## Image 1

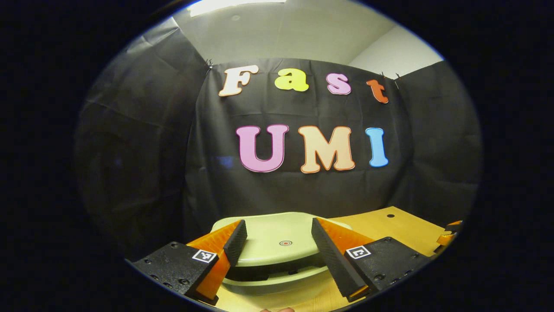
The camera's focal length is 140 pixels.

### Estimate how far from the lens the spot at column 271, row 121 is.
717 millimetres

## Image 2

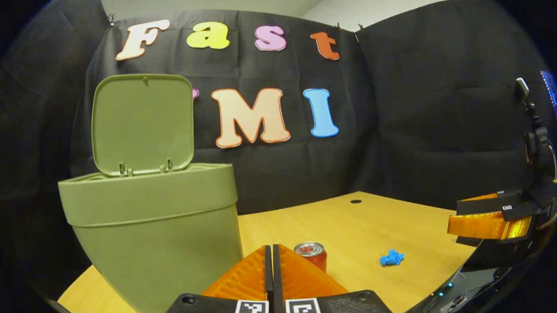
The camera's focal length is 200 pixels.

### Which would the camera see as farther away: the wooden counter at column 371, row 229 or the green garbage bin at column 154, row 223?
the wooden counter

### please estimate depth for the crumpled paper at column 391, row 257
325 millimetres

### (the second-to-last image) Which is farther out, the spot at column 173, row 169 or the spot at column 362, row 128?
the spot at column 362, row 128

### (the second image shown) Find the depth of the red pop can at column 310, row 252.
270 millimetres

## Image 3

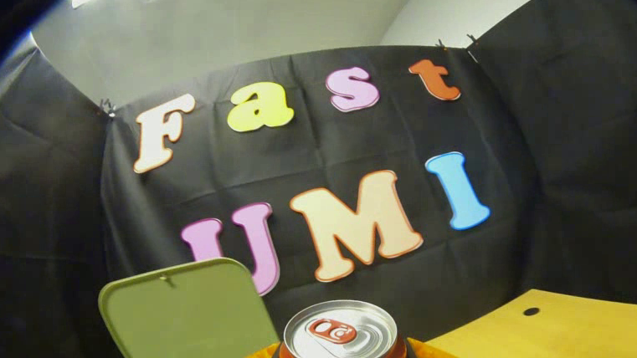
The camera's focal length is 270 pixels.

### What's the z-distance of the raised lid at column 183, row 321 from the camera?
198 millimetres

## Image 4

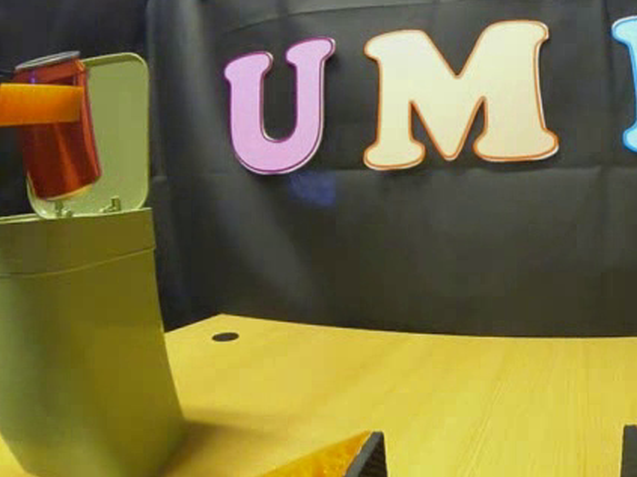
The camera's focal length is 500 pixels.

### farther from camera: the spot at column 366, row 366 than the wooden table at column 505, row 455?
yes

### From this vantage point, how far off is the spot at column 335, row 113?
947 millimetres

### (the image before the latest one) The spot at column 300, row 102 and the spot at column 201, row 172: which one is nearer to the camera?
the spot at column 201, row 172

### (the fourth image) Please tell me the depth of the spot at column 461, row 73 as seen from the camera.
811 millimetres

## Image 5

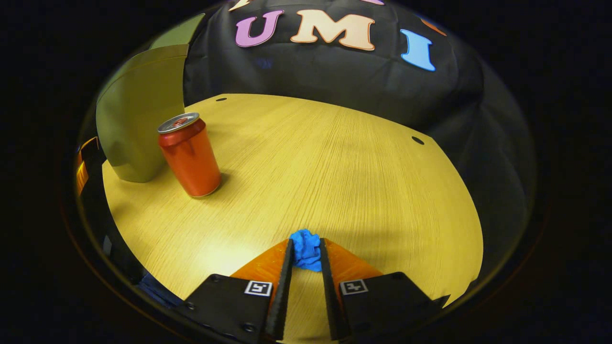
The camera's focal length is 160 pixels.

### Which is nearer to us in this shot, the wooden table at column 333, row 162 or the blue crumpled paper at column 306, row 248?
the blue crumpled paper

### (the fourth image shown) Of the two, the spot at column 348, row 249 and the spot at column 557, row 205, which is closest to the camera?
the spot at column 557, row 205

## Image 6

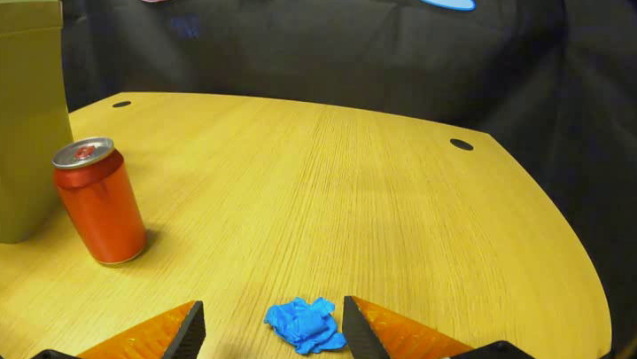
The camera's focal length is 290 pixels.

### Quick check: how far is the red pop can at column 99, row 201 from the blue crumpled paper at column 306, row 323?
169 millimetres

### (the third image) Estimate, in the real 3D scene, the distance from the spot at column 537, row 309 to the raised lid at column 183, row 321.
874 millimetres

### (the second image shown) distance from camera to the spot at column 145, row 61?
642 millimetres

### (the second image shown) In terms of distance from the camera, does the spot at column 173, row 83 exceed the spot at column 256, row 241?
no

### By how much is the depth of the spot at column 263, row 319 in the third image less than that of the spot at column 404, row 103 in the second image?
604 millimetres

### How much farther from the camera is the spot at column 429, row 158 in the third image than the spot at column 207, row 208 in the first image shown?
122 millimetres

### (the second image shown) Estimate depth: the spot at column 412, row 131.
828 millimetres

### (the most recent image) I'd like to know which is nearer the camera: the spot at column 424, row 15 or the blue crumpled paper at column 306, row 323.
the blue crumpled paper at column 306, row 323

